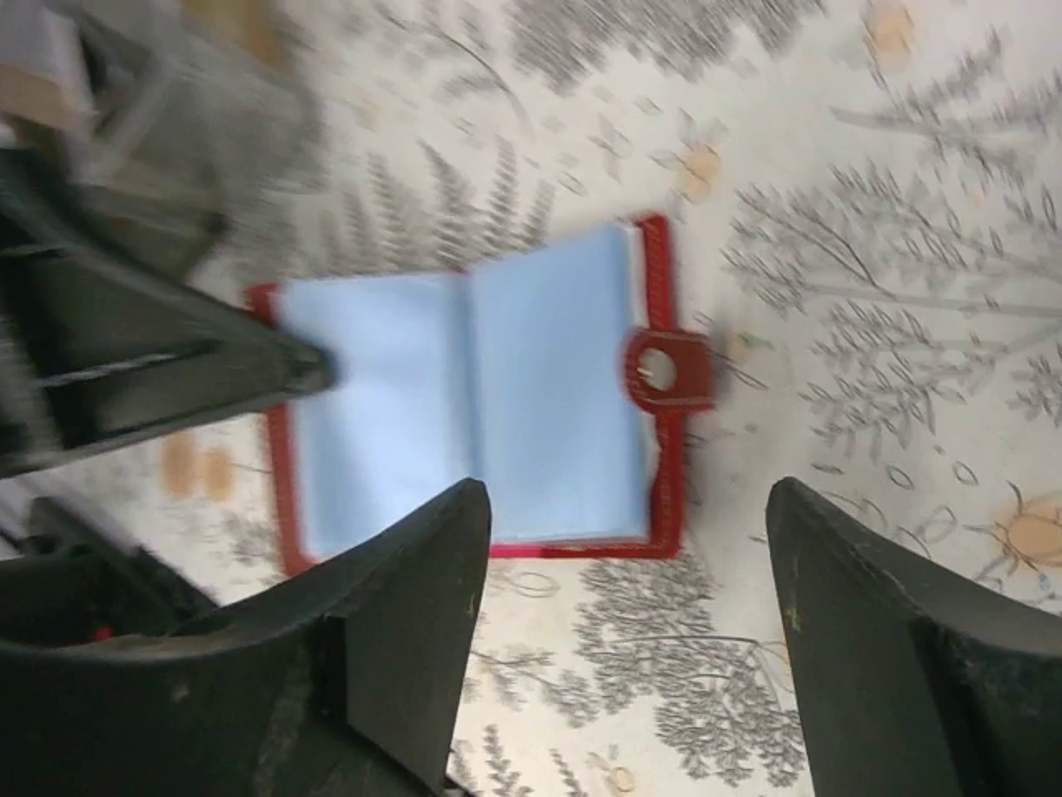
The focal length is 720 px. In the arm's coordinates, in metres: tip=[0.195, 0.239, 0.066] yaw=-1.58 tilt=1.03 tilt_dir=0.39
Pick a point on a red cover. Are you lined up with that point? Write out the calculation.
Red cover: pixel (669, 444)
Where the gripper would land, going straight down: (755, 476)
Gap right in the image ≈ -0.023 m
Gap up in the image ≈ 0.010 m
Image right, in the arm's axes = (cos(yaw), sin(yaw)) = (cos(-1.58), sin(-1.58)) = (-0.009, -1.000)
Image up, in the arm's axes = (-sin(yaw), cos(yaw)) = (1.000, -0.009)
Move = gap right * image right + gap up * image up = -0.023 * (-0.009, -1.000) + 0.010 * (1.000, -0.009) = (0.010, 0.023) m
Goal = tip + move = (0.195, 0.239) + (0.010, 0.023) = (0.205, 0.262) m
Distance to move = sqrt(0.010^2 + 0.023^2) = 0.025 m
Lined up (within 0.02 m)? 0.025 >= 0.02, so no
